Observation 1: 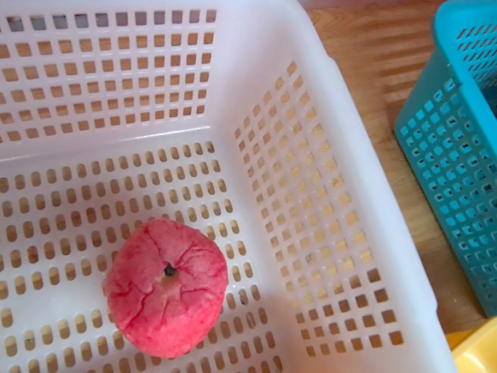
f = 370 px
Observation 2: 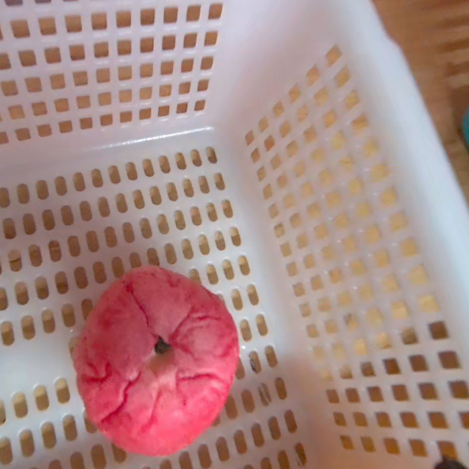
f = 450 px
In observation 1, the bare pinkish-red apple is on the left.
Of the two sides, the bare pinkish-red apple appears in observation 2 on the left.
